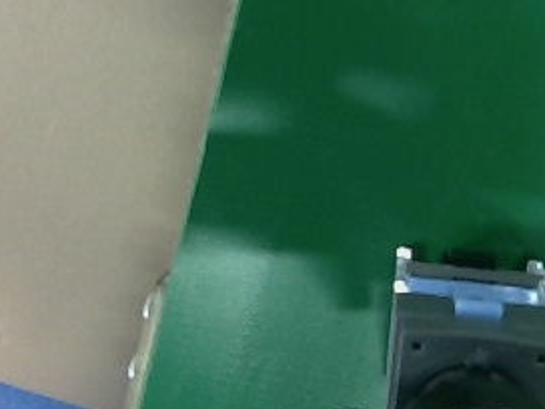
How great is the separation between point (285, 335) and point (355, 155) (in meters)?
0.04

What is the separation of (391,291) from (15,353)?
0.480 ft

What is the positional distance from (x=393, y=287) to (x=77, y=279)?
4.87 inches

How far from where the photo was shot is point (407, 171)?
0.571 feet

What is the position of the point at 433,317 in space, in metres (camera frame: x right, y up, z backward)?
(0.027, -0.019, -0.154)

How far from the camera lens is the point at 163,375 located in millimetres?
198

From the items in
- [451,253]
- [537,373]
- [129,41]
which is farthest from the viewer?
[129,41]

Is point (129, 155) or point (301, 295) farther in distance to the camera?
point (129, 155)

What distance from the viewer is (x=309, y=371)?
0.626 feet

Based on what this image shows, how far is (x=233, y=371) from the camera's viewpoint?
194 millimetres

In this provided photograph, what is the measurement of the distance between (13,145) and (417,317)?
152 mm

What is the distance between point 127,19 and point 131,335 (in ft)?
0.30

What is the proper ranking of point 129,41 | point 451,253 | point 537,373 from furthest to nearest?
point 129,41 > point 451,253 > point 537,373

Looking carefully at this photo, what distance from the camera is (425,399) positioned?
5.72 inches

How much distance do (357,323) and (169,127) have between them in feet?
0.31

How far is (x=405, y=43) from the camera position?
0.547ft

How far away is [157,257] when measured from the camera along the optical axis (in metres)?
0.27

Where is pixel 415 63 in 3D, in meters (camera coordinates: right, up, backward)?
(0.026, 0.026, -0.167)

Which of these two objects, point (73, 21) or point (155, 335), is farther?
point (73, 21)

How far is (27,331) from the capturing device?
0.28m

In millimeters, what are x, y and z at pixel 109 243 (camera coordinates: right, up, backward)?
(-45, -11, -272)

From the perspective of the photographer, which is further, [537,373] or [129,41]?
[129,41]

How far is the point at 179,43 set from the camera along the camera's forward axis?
0.819ft
